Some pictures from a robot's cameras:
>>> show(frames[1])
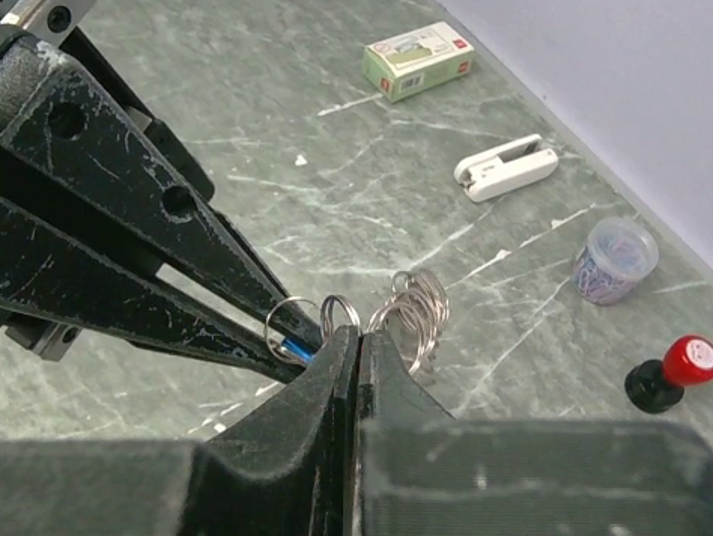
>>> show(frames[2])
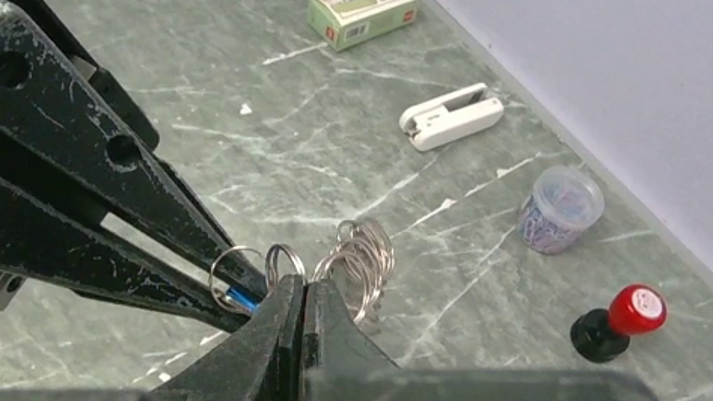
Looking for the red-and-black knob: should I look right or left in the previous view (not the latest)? Right
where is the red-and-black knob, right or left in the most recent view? Right
